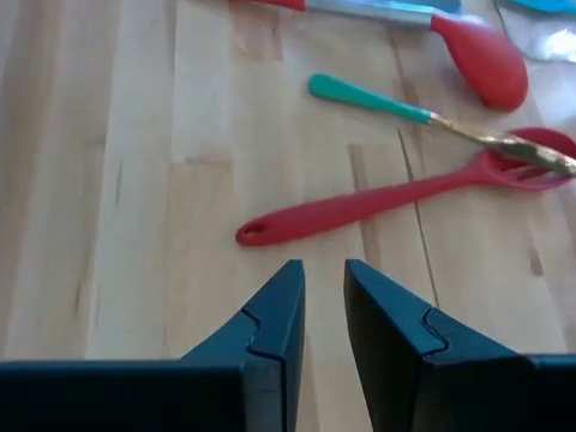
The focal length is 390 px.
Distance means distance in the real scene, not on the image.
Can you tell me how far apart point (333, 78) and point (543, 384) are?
304mm

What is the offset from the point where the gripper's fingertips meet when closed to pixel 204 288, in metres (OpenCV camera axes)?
(-0.065, 0.028, 0.140)

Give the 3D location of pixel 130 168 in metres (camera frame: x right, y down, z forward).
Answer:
(-0.110, -0.033, 0.274)

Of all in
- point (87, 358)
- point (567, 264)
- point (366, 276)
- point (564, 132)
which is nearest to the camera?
point (366, 276)

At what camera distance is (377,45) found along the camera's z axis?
1.115ft

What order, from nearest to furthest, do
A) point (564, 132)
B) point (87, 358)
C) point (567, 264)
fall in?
1. point (87, 358)
2. point (567, 264)
3. point (564, 132)

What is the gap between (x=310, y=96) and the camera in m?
0.312

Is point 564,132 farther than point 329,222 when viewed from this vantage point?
Yes

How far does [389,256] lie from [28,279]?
23.1cm

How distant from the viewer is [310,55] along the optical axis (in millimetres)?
327

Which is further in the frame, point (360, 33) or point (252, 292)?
point (360, 33)

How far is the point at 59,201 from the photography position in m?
0.260

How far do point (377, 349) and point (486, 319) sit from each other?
8.51 inches

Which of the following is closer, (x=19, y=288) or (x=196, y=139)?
(x=19, y=288)

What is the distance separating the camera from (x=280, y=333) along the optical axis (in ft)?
0.218

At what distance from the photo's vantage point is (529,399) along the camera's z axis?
3.8 cm

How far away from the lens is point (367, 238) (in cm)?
27.3

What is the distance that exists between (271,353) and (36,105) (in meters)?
0.305

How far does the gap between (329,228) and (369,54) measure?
16.9 centimetres

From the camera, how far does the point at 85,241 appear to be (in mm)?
252

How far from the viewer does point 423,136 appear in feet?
1.014

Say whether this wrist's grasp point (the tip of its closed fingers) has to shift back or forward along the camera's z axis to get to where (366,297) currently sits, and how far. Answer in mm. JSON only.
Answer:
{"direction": "back", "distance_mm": 23}

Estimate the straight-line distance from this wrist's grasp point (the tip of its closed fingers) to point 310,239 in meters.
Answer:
0.159

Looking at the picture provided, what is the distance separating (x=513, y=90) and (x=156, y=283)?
0.310m

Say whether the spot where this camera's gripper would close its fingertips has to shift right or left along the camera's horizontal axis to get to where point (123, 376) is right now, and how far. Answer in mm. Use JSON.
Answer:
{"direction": "left", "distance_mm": 27}

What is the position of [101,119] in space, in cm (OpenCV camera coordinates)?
(-13.6, -7.0, 28.5)

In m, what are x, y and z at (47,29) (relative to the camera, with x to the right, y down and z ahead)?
(-0.191, -0.148, 0.310)
